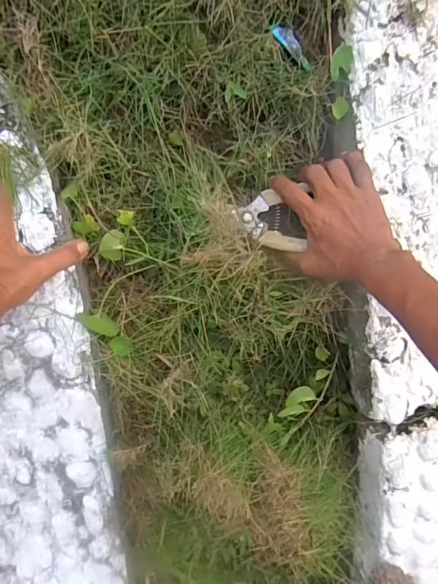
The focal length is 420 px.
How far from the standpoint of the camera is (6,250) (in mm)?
384

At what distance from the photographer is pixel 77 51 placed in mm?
395

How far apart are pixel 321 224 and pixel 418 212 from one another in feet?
0.38

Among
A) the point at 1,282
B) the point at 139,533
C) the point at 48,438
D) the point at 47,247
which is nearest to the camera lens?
the point at 1,282

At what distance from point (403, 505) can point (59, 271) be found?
0.45 metres

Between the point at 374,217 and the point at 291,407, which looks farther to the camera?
the point at 291,407

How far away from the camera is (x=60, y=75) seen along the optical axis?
15.85 inches

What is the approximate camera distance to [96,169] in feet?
1.44

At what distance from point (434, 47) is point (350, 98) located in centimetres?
10.1

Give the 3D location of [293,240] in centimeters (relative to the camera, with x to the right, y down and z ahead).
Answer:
(7.8, -5.4, 44.1)

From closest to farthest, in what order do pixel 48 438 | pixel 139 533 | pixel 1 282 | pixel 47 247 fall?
1. pixel 1 282
2. pixel 47 247
3. pixel 48 438
4. pixel 139 533

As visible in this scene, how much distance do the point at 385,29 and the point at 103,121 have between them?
0.29 metres

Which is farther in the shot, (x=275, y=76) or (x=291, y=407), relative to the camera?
(x=291, y=407)

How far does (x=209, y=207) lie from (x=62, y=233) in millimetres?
152

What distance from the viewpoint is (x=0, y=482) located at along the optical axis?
1.499 feet

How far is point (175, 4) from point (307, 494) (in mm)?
492

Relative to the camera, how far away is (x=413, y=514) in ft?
1.56

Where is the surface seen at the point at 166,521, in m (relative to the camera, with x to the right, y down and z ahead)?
(-0.065, 0.285, 0.525)

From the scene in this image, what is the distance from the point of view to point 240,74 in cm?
42.5

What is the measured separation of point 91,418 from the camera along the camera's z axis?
0.46m

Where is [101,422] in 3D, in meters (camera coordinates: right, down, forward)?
(-0.129, 0.143, 0.463)

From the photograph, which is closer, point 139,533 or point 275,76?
point 275,76

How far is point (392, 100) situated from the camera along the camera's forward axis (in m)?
0.42
